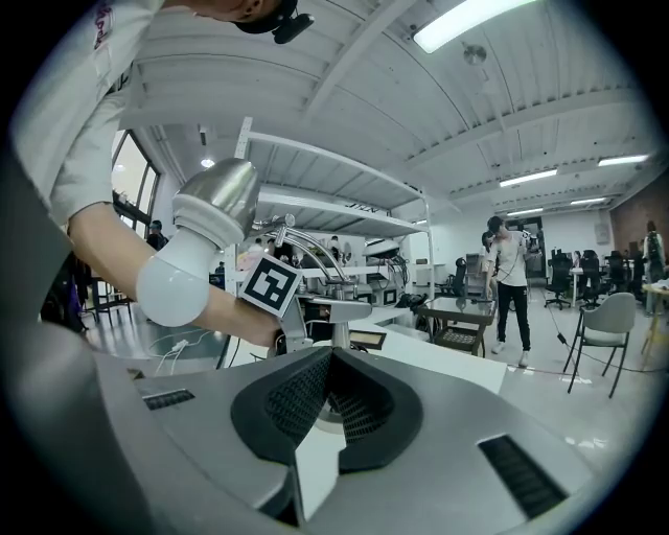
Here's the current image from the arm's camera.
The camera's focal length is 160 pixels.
**Question:** camera to the spot at 431,357 distance pls
Give it in centimetres.
**Answer:** about 38 cm

**Question:** Looking at this photo, what's the depth of the spot at 417,363 in centimetres?
**Answer:** about 37 cm

**Question:** What's the distance to the spot at 332,178 from the camera position in centimetres?
**Answer:** about 130 cm

**Question:** which one closer to camera, the spot at 397,282 or the spot at 422,135?
**Answer:** the spot at 397,282

